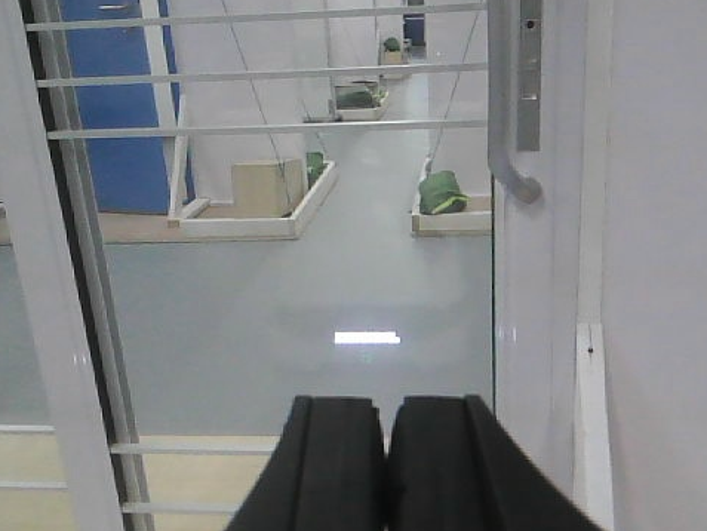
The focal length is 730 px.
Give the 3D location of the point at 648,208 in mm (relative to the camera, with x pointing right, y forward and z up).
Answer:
(358, 879, 69)

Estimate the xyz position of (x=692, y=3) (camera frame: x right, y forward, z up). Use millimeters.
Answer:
(374, 796, 289)

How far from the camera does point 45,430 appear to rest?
1.09 metres

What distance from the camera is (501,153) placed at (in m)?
0.86

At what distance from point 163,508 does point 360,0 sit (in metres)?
0.78

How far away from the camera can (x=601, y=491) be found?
0.91m

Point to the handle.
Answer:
(510, 61)

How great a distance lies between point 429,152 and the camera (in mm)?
876

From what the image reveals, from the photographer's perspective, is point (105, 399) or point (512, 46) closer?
point (512, 46)

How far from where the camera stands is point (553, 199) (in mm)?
900

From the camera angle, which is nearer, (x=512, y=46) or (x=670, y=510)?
(x=512, y=46)

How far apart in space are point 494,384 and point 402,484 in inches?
36.09

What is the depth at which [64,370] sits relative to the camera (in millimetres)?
1068

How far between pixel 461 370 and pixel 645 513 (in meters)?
0.32

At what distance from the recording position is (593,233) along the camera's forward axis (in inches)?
35.96

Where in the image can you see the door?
(300, 218)

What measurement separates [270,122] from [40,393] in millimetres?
521

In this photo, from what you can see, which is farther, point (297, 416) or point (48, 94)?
point (48, 94)

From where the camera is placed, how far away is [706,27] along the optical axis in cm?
80.1
